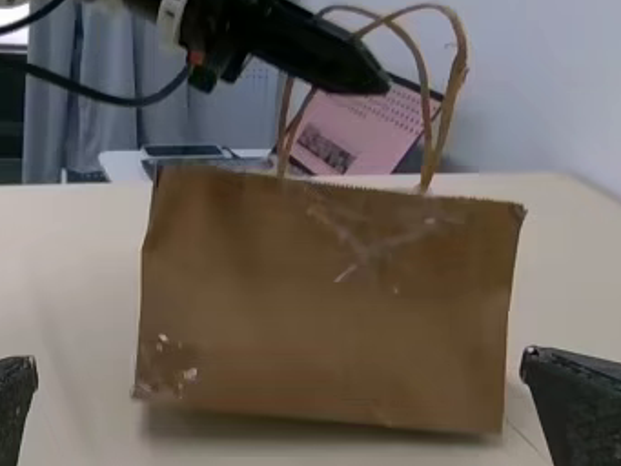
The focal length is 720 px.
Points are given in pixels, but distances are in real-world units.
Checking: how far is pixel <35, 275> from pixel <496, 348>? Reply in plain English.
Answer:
It's about 12.5 inches.
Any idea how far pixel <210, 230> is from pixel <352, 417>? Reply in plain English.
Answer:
roughly 4.8 inches
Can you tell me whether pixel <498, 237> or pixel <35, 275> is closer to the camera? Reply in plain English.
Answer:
Looks like pixel <498, 237>.
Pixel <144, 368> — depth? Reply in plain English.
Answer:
It's 13.5 inches away.
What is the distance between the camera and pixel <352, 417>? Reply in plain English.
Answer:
Its depth is about 14.6 inches.
